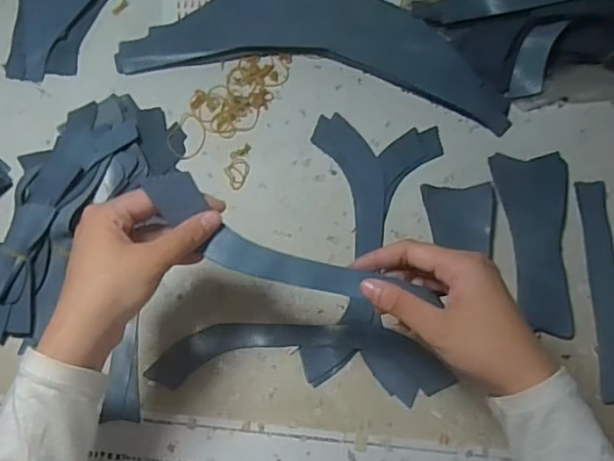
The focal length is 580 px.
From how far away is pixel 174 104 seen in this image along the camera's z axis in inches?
21.92

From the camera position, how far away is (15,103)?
1.802 ft

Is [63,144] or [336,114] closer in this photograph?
[63,144]

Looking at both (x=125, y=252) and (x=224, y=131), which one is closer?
(x=125, y=252)

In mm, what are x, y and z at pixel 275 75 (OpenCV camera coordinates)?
(-31, -152, 572)

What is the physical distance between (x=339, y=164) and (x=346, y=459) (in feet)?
0.856

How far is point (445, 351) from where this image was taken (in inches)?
13.51

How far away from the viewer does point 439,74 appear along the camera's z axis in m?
0.568

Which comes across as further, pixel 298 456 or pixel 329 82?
pixel 329 82

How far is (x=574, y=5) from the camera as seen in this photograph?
0.536 m

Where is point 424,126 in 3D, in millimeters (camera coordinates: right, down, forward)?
(111, -99, 564)

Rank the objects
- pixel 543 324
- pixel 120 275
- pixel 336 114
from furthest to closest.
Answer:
pixel 336 114, pixel 543 324, pixel 120 275

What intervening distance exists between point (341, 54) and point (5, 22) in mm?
342

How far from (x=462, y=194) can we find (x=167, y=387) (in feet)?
1.024

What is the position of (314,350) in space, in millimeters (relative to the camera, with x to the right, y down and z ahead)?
(6, 101, 480)

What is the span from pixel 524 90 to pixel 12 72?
493 millimetres

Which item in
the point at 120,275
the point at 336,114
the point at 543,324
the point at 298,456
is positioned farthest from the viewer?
the point at 336,114

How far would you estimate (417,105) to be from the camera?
57.4 centimetres

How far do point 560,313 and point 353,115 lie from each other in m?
0.256

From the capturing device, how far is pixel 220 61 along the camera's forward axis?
572 mm

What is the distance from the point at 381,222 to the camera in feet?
1.724

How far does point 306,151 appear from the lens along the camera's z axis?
55.0 cm

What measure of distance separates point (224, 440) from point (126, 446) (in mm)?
79
